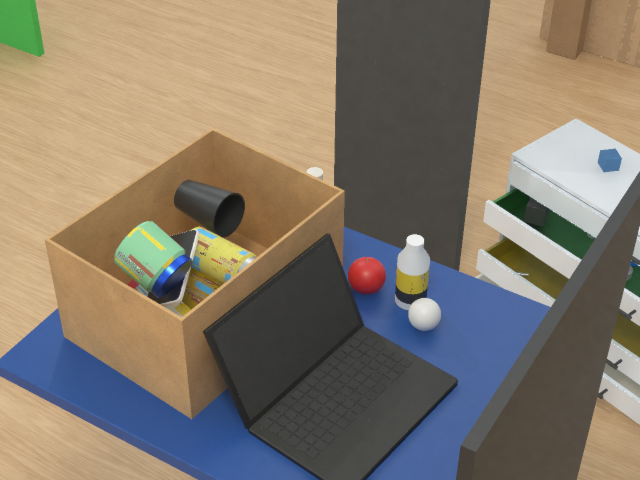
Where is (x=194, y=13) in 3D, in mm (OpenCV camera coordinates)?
(-501, -905, 4471)

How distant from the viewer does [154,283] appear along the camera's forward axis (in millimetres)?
1737

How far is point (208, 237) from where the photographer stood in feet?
6.160

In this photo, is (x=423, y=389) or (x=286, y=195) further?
(x=286, y=195)

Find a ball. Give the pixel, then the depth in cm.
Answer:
[424,314], 191.2 cm

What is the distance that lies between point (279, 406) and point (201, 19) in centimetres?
290.2

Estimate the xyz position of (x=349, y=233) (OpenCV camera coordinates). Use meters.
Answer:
(0.057, -0.012, 2.149)

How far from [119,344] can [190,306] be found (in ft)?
0.467

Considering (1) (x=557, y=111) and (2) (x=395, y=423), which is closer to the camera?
(2) (x=395, y=423)

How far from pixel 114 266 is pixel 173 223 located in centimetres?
14.9

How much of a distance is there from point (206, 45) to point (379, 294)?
2.475 metres

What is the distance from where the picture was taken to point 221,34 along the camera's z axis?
4346 mm

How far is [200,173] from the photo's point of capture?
205.0cm

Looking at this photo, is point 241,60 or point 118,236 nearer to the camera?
point 118,236

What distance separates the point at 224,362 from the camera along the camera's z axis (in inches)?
67.81

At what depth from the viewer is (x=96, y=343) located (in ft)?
6.124

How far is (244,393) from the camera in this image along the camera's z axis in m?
1.753

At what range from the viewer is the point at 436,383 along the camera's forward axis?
1.839 meters

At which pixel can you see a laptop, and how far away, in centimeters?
(321, 371), 185.8 centimeters
